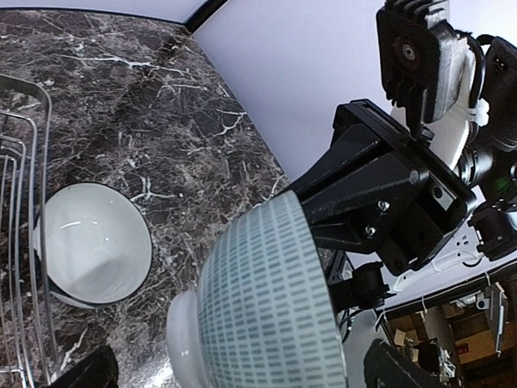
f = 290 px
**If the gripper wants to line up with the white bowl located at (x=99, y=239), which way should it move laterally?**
left

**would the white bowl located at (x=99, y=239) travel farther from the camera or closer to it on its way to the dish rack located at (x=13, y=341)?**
closer

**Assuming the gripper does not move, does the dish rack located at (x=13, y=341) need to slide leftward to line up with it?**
nope

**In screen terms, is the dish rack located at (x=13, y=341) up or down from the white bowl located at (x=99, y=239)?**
down

